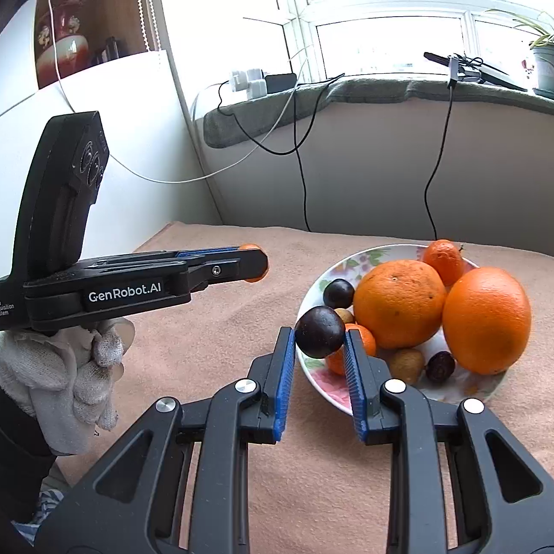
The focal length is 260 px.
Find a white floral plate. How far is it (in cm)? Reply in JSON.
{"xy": [465, 384], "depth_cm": 15.0}
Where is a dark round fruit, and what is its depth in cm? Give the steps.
Pixel: (320, 330)
Opposite edges: (300, 348), (339, 317)
Span in the image = √((339 - 300)² + (348 - 317)²) = 50 px
True span ≈ 2.3 cm
Distance = focal length · true span / span in the image = 260 · 2.3 / 50 = 12.0 cm
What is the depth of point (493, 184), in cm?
33.7
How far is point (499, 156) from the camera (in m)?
0.305
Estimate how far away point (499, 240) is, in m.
0.389
